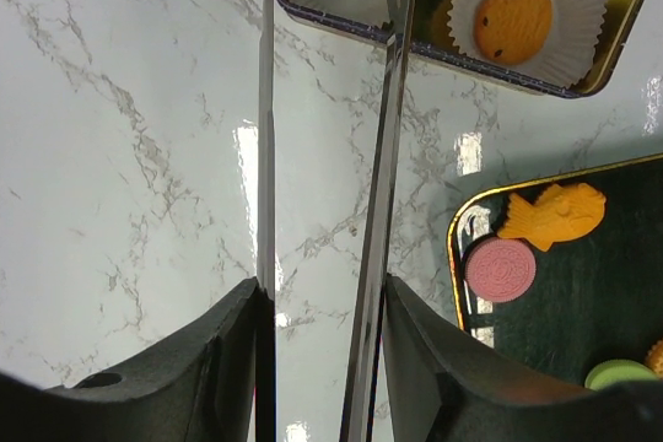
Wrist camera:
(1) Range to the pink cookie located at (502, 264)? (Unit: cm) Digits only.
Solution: 30.5
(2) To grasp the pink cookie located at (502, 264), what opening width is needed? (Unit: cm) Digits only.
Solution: 4.5
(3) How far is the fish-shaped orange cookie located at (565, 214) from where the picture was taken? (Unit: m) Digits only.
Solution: 0.284
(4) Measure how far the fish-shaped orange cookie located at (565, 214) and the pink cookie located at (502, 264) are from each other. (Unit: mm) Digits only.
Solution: 48
